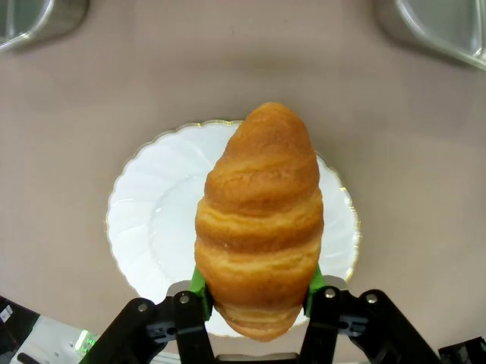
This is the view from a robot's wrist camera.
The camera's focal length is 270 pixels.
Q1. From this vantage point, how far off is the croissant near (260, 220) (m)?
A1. 0.109 m

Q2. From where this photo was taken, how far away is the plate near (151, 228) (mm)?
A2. 227 mm

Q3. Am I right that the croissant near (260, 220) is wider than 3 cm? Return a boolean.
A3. True

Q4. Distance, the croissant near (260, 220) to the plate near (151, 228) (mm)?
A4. 147 mm

